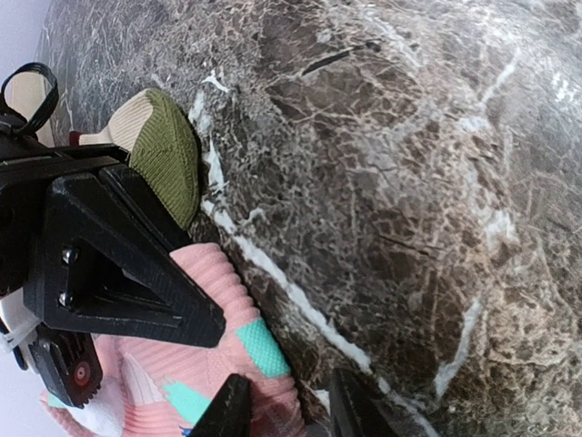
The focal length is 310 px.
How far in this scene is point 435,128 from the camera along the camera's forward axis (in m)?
0.070

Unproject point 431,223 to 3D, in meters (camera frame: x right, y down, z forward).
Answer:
(0.038, 0.001, 0.074)

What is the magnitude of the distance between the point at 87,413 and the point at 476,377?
0.711ft

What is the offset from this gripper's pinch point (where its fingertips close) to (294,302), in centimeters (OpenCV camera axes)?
(0.1, -2.6, 1.1)

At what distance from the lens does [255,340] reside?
105 mm

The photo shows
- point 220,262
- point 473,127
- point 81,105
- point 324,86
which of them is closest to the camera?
point 473,127

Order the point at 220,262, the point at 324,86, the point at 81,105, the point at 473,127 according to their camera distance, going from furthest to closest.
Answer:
the point at 81,105
the point at 220,262
the point at 324,86
the point at 473,127

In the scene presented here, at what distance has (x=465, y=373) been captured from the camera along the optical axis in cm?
7.0

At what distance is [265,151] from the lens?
103 millimetres

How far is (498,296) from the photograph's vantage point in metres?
0.064

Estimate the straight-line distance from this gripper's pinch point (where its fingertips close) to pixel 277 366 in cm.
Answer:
1.3

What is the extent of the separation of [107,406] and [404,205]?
0.216 meters

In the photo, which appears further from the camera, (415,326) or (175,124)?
(175,124)

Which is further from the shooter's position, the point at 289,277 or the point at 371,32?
the point at 289,277

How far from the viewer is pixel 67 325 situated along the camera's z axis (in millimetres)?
100

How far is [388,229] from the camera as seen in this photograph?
0.266ft

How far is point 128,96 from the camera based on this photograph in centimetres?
16.3

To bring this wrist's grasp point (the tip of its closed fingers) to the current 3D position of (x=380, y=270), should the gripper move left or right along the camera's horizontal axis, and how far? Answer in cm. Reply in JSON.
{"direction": "right", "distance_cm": 2.5}

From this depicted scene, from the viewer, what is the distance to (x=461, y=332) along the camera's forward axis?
70mm

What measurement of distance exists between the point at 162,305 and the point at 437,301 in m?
0.098

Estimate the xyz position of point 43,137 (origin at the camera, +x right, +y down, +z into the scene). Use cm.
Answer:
(-29.6, -10.2, 29.7)

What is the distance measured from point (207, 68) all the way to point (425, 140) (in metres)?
0.092

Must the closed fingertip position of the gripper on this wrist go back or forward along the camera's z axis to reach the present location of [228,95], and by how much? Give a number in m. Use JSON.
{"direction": "forward", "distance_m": 0.019}

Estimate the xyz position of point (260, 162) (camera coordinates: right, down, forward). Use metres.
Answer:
(-0.008, -0.020, 0.105)

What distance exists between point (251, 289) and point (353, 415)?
0.204 ft

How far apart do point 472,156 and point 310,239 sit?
53 millimetres

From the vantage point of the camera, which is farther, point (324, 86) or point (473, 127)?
point (324, 86)
